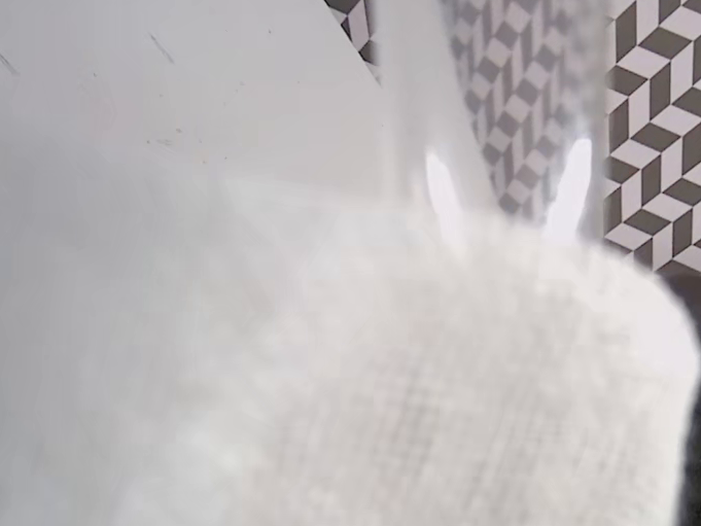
Q: At what distance from the camera does pixel (620,9) appear? Say it as you would aloud.
A: Fifty-seven centimetres
Q: Give me the direct distance from pixel (102,101) to pixel (241,115). Say it as you would aloud.
A: Ten centimetres
Q: Can you measure pixel (689,124) to pixel (620,9)? Say it as you would aloud.
A: Ten centimetres
Q: depth from camera for pixel (89,119)
Say it as you would aloud.
A: Thirty-five centimetres
Q: Is pixel (241,115) or pixel (102,101) the nearer one?
A: Pixel (102,101)
Q: depth from camera for pixel (689,124)
Say it as you would aloud.
A: Fifty-six centimetres
